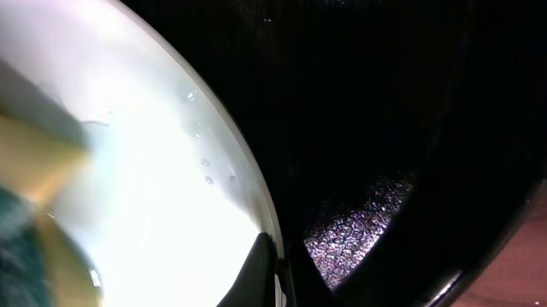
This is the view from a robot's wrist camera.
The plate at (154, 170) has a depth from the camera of 4 in.
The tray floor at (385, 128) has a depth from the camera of 3 in.
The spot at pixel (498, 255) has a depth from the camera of 3 in.
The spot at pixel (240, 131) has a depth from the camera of 4 in.
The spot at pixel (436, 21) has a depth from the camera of 3 in.
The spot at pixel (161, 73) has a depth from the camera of 3 in.
